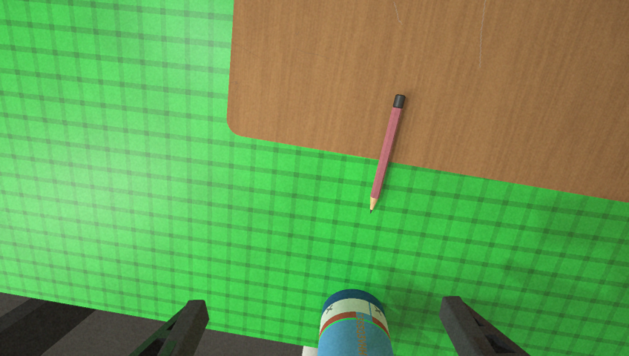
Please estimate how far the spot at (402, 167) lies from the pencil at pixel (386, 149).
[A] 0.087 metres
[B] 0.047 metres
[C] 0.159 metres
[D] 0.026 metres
[D]
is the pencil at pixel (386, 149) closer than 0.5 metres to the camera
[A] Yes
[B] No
[A]
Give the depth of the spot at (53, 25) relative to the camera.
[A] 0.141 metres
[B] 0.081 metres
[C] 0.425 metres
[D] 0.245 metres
[D]
